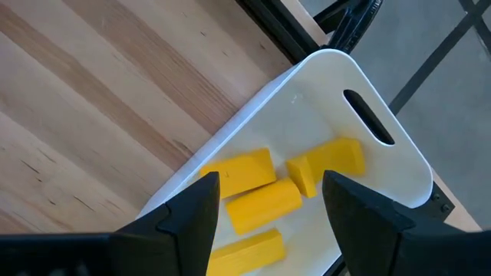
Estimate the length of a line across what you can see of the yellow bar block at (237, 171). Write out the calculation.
Real size ~ 3.0 cm
Endpoints: (233, 158), (243, 191)
Size in the image = sqrt((243 - 233)**2 + (191 - 158)**2) = 34 px
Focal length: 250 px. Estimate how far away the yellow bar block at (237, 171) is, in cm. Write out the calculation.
Depth = focal length * real size / size in the image = 250 * 3.0 / 34 = 22.1 cm
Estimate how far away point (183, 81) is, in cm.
20.9
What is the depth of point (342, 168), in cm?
22.4
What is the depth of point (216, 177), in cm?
9.7
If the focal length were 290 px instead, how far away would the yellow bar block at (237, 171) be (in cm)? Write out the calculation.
Depth = focal length * real size / size in the image = 290 * 3.0 / 34 = 25.6 cm
